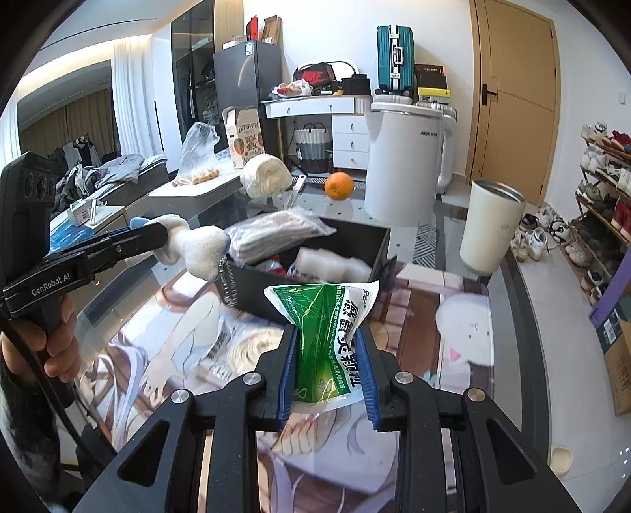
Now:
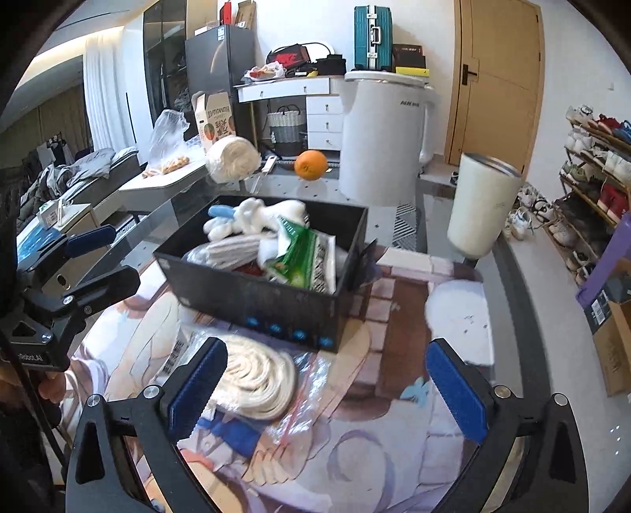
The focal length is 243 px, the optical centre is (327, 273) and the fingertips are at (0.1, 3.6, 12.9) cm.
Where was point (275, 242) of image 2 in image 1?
[309, 253]
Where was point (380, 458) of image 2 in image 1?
[392, 436]
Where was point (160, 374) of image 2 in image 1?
[203, 360]
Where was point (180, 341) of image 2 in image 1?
[224, 333]
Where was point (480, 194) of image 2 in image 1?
[488, 217]
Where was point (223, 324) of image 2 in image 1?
[262, 321]
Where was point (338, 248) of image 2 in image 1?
[363, 263]
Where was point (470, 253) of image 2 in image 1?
[478, 270]
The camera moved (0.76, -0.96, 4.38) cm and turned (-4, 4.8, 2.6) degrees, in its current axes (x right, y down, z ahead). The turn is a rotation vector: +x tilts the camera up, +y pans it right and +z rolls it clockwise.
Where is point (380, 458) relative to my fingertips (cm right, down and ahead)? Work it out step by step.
In image 1: (392, 436)
Lens distortion: too large to triangulate
Depth by eye ≈ 13.0 cm
Right of the camera ≈ 3.7 cm
Down from the camera ≈ 12.9 cm
From the fingertips = (right, down, depth) - fingertips = (3.7, 12.9, 13.0) - (0.1, 3.6, 12.9) = (3.6, 9.3, 0.1) cm
Would the fingertips close on that exact spot? no
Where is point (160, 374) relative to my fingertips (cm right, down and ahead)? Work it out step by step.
In image 1: (203, 360)
Lens distortion: too large to triangulate
Depth by eye ≈ 15.5 cm
Right of the camera ≈ -14.0 cm
Down from the camera ≈ 8.5 cm
From the fingertips = (right, down, depth) - fingertips = (-14.0, 8.5, 15.5) - (0.1, 3.6, 12.9) = (-14.1, 4.9, 2.6) cm
Would the fingertips close on that exact spot? no
